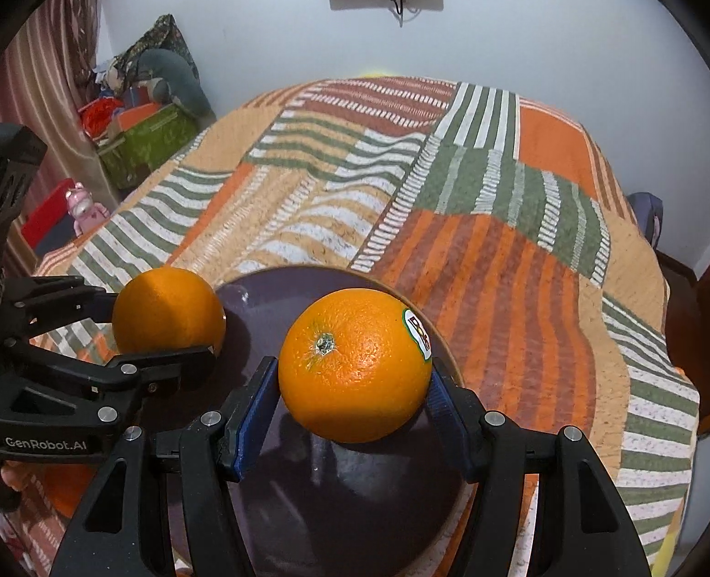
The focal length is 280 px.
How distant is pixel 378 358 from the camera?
9.0 centimetres

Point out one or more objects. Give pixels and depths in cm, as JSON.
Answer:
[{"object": "plate", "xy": [267, 298], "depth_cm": 17.0}, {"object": "sticker", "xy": [417, 335], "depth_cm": 10.0}]

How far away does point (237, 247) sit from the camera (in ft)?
0.747

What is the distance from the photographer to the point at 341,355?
0.300 ft

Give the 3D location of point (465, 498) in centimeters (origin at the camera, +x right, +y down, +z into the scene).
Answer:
(4.8, 8.8, 8.8)

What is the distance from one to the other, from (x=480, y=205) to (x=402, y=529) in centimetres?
22.8

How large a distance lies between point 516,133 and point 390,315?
33.5 centimetres

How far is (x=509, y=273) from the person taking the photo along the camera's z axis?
192 mm

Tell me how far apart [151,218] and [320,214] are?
0.216 m

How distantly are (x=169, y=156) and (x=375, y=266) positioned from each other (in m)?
1.410

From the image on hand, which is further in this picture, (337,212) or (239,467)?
(337,212)

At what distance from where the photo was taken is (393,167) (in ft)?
0.825

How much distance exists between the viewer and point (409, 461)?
0.356 ft

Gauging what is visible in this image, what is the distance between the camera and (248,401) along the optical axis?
0.081 meters

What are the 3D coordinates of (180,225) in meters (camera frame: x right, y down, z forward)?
(-0.193, -0.071, 0.265)

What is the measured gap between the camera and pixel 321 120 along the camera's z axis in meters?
0.295

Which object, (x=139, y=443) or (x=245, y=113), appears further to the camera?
(x=245, y=113)

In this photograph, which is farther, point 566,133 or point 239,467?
point 566,133
